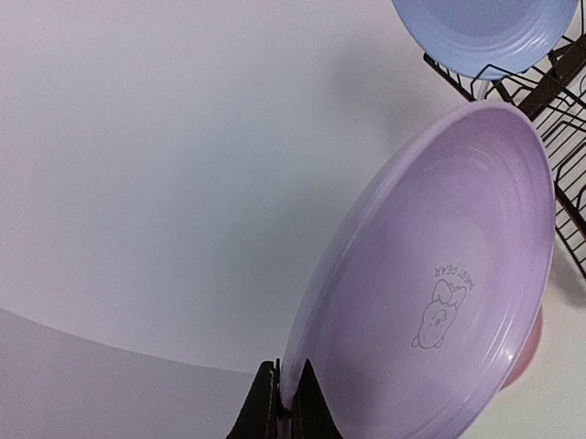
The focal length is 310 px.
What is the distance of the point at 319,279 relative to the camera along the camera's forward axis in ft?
0.252

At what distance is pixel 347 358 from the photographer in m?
0.119

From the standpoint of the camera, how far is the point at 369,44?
390 mm

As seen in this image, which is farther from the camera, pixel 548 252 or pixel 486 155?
pixel 548 252

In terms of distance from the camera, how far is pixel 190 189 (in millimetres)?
365

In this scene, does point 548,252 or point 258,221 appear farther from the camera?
point 258,221

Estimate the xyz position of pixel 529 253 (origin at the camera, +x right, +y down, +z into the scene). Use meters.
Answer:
(0.144, 0.024, 0.144)

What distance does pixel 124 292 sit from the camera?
0.368 meters

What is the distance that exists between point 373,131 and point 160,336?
0.431 meters

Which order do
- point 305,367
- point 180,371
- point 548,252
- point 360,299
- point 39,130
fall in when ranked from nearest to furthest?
1. point 305,367
2. point 360,299
3. point 548,252
4. point 39,130
5. point 180,371

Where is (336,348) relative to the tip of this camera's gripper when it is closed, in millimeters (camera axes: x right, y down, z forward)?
(21, 2, 23)

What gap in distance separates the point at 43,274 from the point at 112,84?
0.847ft

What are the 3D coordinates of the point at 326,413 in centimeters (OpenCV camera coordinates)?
(1.0, 4.7, 6.3)

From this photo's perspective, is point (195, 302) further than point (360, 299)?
Yes

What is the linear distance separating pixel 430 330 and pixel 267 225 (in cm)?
29.8

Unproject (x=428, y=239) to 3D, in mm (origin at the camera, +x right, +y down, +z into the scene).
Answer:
(61, 11, 123)

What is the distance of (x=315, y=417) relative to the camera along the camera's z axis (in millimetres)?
62

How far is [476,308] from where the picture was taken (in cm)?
14.5

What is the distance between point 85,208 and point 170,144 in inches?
5.14

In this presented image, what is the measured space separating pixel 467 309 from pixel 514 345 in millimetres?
60

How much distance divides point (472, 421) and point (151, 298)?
0.386 metres

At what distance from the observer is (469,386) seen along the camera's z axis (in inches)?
5.94

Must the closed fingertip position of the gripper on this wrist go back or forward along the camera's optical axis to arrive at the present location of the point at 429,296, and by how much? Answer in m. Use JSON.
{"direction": "forward", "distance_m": 0.038}

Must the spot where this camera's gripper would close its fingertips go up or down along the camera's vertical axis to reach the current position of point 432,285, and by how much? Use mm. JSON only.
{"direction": "up", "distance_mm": 20}

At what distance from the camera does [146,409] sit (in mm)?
308

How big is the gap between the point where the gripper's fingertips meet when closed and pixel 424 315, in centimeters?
7.7

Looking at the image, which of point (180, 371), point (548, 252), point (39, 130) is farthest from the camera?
point (180, 371)
